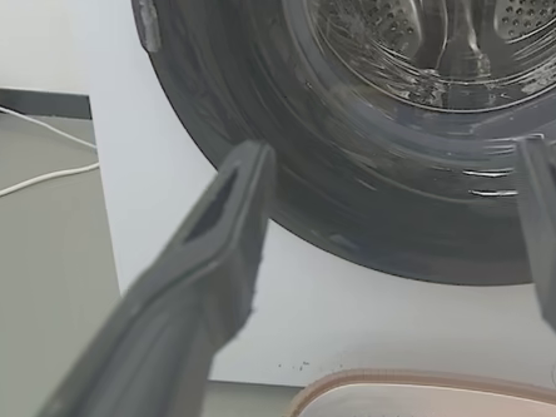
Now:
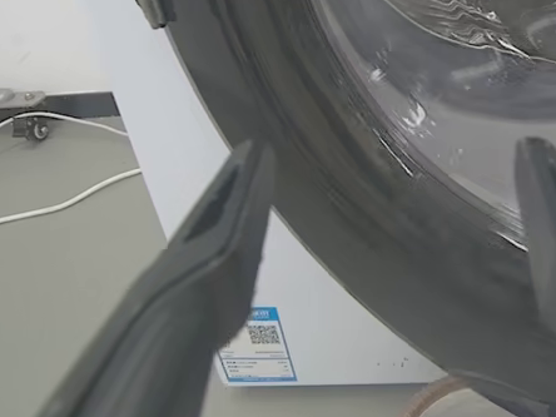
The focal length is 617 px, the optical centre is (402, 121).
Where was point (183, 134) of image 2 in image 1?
[149, 142]
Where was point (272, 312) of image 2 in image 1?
hidden
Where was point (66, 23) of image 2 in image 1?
[27, 21]
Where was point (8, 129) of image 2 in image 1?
out of view
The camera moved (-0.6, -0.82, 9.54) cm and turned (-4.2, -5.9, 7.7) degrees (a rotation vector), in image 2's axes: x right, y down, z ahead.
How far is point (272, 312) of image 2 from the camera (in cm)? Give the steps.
Match in image 1: hidden, so can't triangulate
Estimated depth ≈ 53.3 cm
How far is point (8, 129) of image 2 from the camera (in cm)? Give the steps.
Match in image 1: out of view, so can't triangulate
Estimated depth ≈ 111.6 cm
